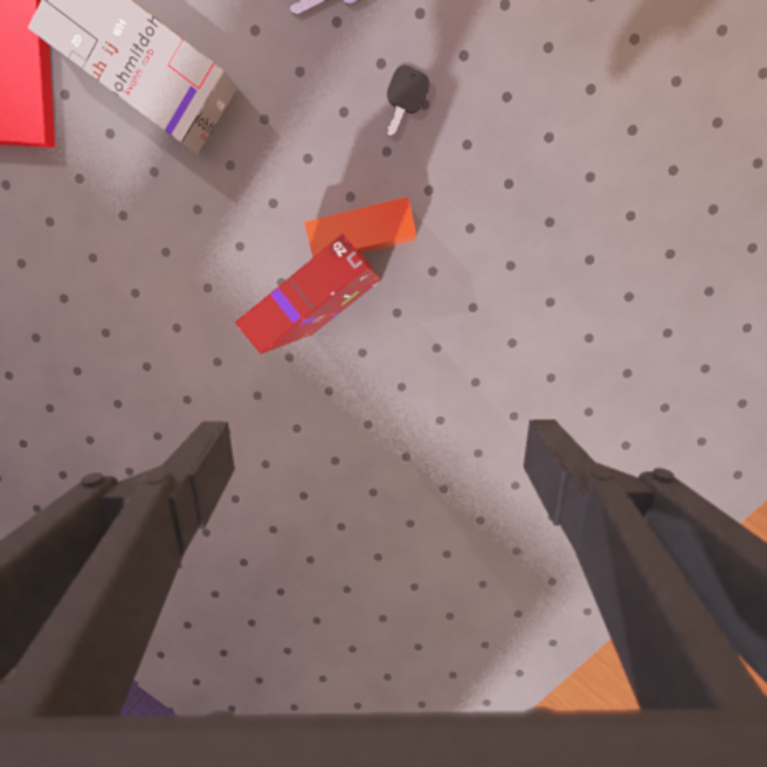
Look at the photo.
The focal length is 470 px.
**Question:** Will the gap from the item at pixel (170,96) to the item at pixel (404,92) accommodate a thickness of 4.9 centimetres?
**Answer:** yes

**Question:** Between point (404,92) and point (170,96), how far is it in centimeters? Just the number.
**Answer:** 15.4

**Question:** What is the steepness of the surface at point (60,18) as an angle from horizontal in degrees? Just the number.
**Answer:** 0

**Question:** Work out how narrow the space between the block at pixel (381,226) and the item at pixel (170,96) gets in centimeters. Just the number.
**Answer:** 9.6

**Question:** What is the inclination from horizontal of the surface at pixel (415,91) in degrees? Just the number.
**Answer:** 0

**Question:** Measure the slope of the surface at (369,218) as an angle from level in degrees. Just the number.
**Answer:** 0

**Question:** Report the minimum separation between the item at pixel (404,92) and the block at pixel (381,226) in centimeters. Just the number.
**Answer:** 4.8

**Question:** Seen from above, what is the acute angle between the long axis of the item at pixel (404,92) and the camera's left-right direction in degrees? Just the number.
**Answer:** 66

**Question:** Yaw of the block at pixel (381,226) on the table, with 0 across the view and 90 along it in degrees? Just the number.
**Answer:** 13

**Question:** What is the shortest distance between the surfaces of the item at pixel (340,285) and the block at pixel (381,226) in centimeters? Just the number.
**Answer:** 0.5

